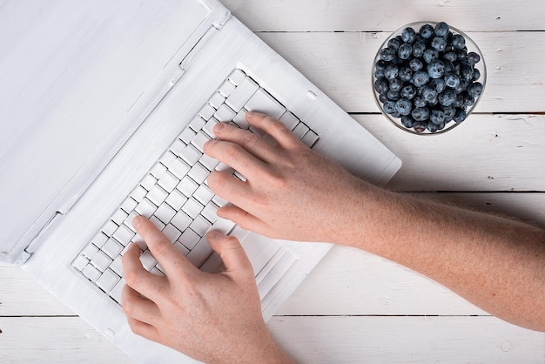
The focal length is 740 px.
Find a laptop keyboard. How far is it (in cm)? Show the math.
Position in the image: (181, 189)
Edges: (96, 285), (266, 91)
Apparent span = √((266 − 96)² + (285 − 91)²) = 258 px
Real span ≈ 29.4 cm
Distance = focal length × real span ÷ apparent span = 740 × 29.4 ÷ 258 = 84.3 cm
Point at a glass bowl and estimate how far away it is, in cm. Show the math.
Position in the image: (422, 87)
Edges: (375, 101), (481, 53)
Apparent span = √((481 − 375)² + (101 − 53)²) = 116 px
Real span ≈ 13.0 cm
Distance = focal length × real span ÷ apparent span = 740 × 13.0 ÷ 116 = 82.9 cm
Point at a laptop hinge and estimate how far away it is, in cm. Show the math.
Position in the image: (203, 43)
Edges: (180, 67), (229, 13)
Apparent span = √((229 − 180)² + (67 − 13)²) = 73 px
Real span ≈ 8.1 cm
Distance = focal length × real span ÷ apparent span = 740 × 8.1 ÷ 73 = 82.1 cm
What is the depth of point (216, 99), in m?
0.84
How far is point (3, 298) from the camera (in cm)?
94.4
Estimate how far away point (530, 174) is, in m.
0.93
